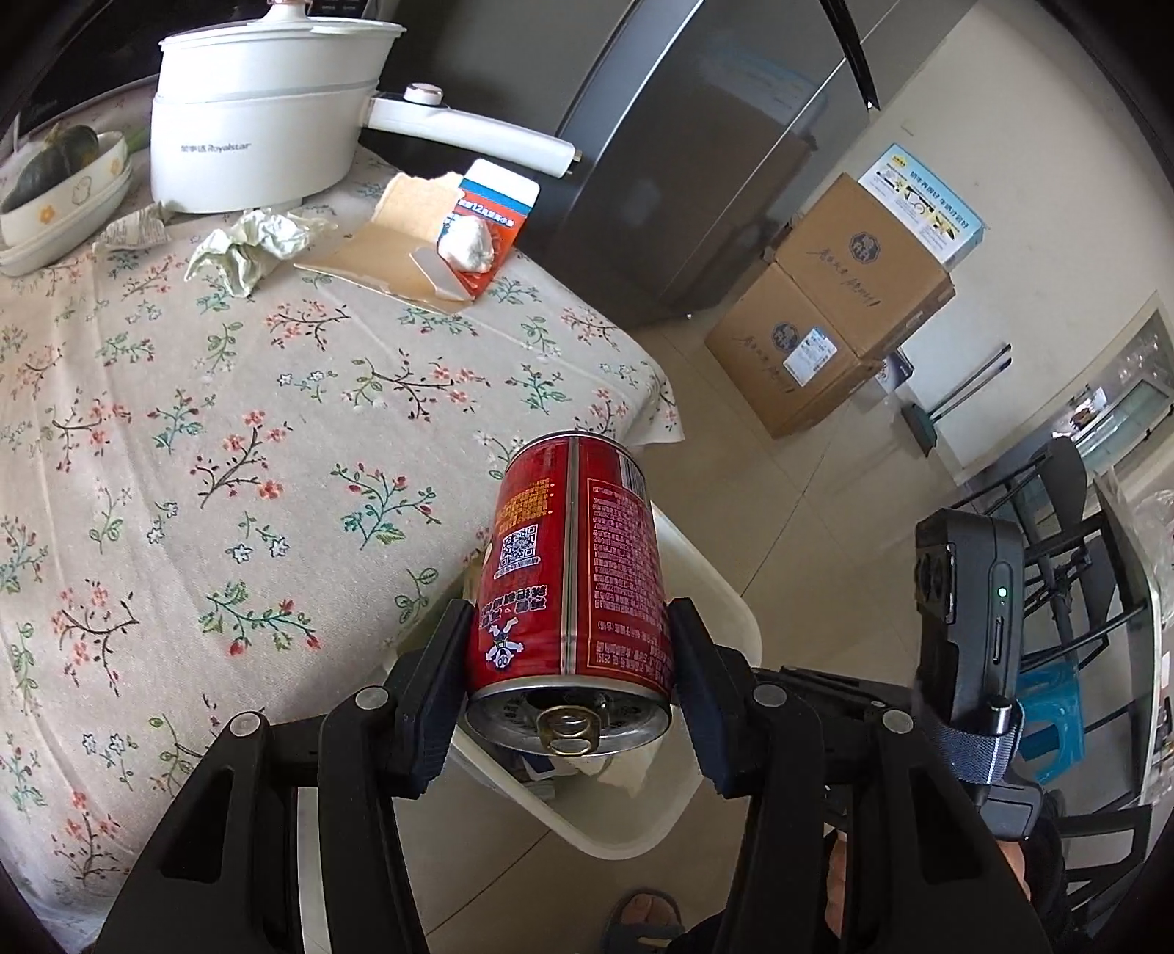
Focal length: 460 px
Which would the camera see as farther away: the floral cloth or the paper located at (813, 352)? Answer in a sentence.

Checking the floral cloth against the paper located at (813, 352), the farther from the camera turns out to be the paper.

In the real world, how wide is the red drink can (millimeters)? Answer in a sentence.

The true width of the red drink can is 40 mm.

Can you measure the red drink can located at (569, 664) to the floral cloth located at (238, 492) (millimeters)? Answer in a sentence.

The direct distance between the red drink can located at (569, 664) and the floral cloth located at (238, 492) works out to 184 mm.

Estimate how far from the lens the red drink can is. (in millimeters) Answer in a sentence.

The depth at the red drink can is 78 mm.

